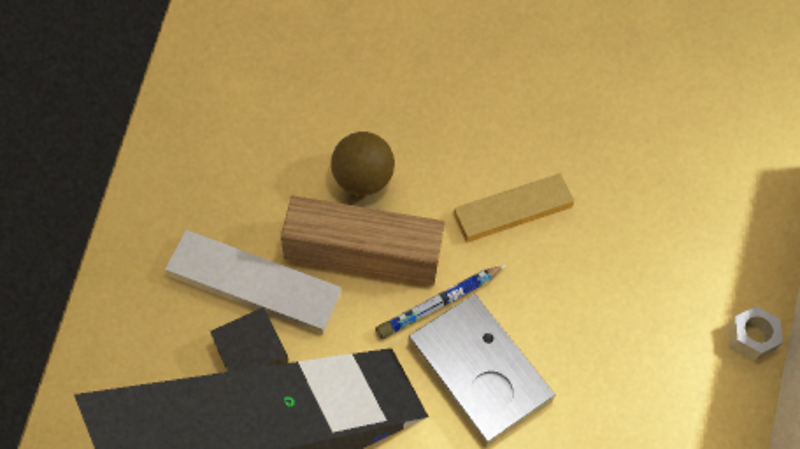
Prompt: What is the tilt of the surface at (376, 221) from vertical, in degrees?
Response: 90

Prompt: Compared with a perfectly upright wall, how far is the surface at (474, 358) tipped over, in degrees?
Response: 90

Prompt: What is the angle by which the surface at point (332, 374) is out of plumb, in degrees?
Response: 51

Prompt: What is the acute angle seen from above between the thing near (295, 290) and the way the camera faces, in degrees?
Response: 73

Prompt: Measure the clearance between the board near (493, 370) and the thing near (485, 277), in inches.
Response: 0.2

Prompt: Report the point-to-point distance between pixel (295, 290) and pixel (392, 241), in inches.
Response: 2.6

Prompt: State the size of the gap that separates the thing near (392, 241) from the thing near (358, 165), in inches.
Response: 0.6

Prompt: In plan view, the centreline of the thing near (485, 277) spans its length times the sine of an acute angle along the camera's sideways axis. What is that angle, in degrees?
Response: 55

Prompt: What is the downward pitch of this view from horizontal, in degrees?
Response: 63

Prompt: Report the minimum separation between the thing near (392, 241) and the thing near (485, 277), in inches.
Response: 0.3

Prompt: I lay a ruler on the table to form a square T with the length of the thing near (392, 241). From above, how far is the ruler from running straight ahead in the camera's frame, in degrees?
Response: 10

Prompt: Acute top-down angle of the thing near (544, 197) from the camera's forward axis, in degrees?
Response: 65

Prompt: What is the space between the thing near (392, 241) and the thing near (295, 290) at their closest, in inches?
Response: 0.3

